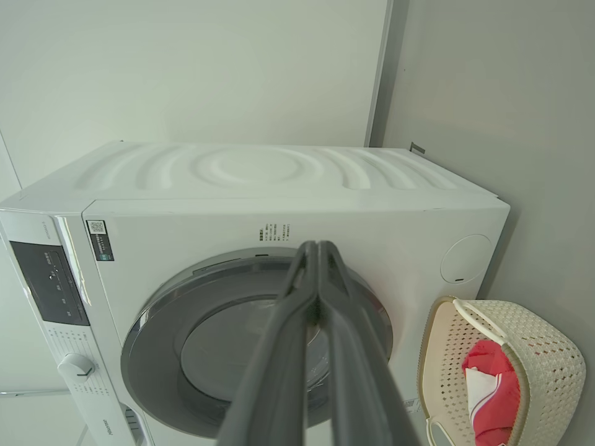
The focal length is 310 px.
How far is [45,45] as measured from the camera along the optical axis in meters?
0.702

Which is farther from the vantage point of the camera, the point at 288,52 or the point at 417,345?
the point at 288,52

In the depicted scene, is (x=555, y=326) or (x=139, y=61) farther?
(x=139, y=61)

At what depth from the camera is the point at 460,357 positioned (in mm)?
519

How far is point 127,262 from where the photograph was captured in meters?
0.379

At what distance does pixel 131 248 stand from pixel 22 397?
1.234 metres

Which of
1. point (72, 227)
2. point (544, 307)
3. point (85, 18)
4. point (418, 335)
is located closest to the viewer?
point (72, 227)

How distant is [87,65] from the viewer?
735 mm

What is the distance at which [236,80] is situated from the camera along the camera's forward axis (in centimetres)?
80.9

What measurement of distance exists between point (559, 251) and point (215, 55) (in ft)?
2.695

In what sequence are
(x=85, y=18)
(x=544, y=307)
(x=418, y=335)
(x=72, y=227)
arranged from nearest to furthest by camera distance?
(x=72, y=227) < (x=544, y=307) < (x=418, y=335) < (x=85, y=18)

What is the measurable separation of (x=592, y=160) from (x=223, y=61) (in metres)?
0.779

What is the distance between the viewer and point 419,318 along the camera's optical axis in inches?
19.81

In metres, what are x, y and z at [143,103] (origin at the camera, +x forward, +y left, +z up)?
(0.791, 0.398, 0.310)

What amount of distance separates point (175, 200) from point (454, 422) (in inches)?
23.50

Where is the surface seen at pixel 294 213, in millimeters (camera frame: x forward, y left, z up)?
(376, 4, 12)

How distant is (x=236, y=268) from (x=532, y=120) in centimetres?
45.1

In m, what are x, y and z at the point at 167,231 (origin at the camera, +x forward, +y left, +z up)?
(0.365, 0.153, -0.010)

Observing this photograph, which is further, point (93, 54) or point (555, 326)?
point (93, 54)

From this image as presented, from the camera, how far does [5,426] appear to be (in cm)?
108.4

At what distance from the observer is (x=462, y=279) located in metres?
0.480

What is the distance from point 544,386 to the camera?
337mm

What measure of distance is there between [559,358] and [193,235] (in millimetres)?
467
